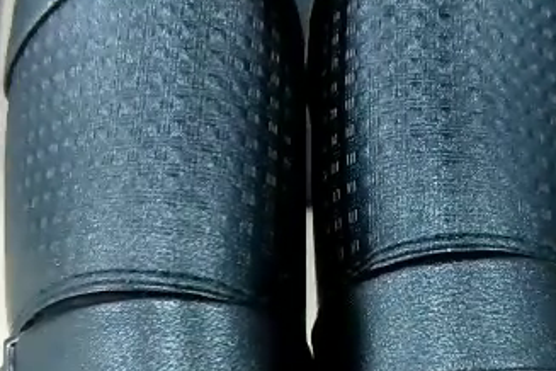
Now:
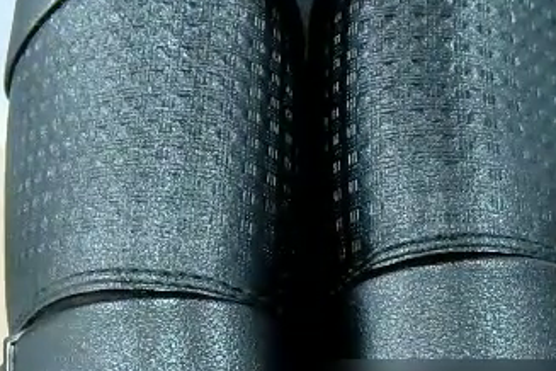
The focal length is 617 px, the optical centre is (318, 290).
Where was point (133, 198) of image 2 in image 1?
moved
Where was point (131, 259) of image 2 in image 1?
moved
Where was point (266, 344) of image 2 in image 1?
on the gripper
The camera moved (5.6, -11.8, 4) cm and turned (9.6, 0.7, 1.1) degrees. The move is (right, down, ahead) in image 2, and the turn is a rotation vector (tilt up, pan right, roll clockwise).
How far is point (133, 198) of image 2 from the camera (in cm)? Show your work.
Match in image 1: it moved, so can't triangulate
Estimated depth ≈ 10.5 cm
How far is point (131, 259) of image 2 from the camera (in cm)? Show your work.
Match in image 1: it moved, so can't triangulate
Estimated depth ≈ 10.4 cm
